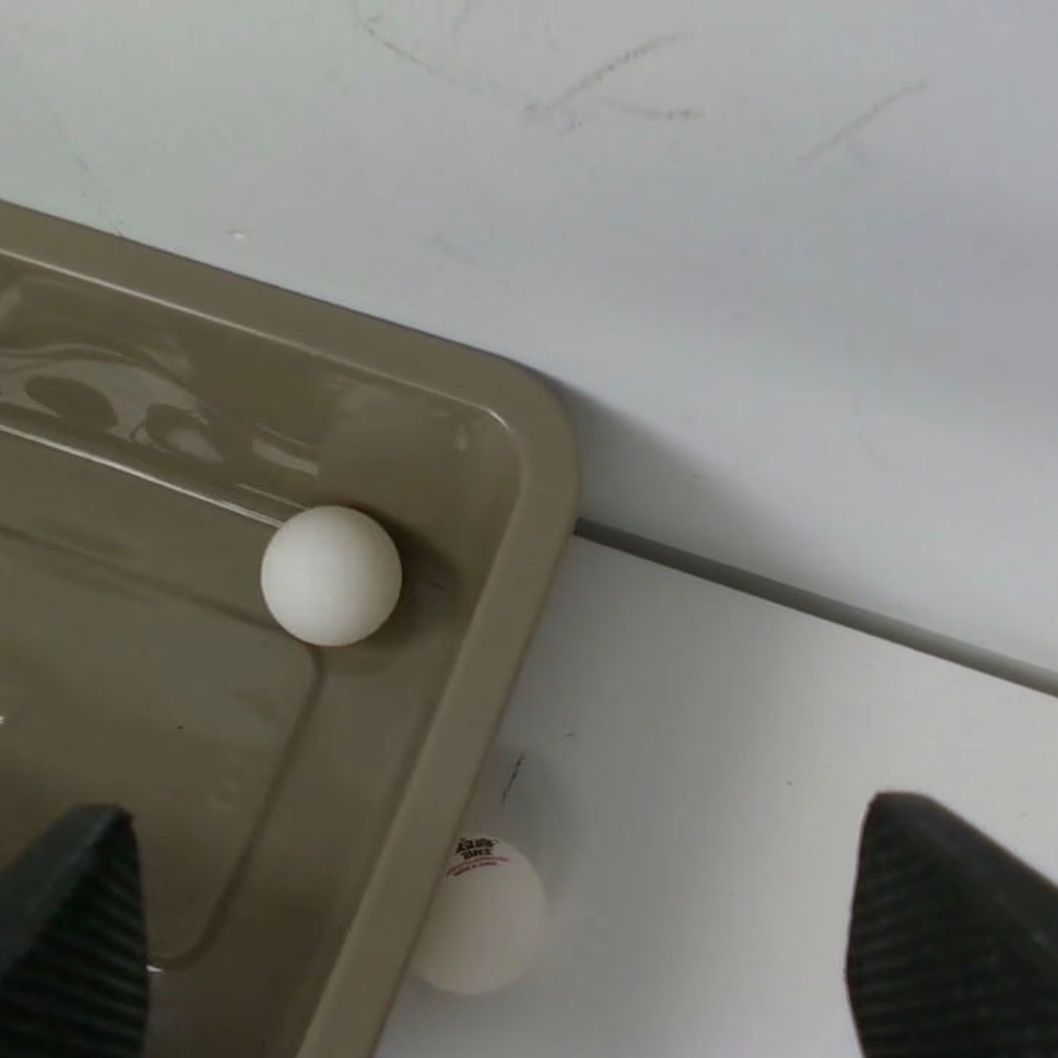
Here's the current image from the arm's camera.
**Question:** Is the white table tennis ball at pixel x=332, y=560 small enough across to fit a 20 millimetres opening?
(1) Yes
(2) No
**Answer:** (2) No

**Question:** How far is the white table tennis ball at pixel x=332, y=560 from where the picture was taken?
(1) 372 millimetres
(2) 785 millimetres
(3) 176 millimetres
**Answer:** (1) 372 millimetres

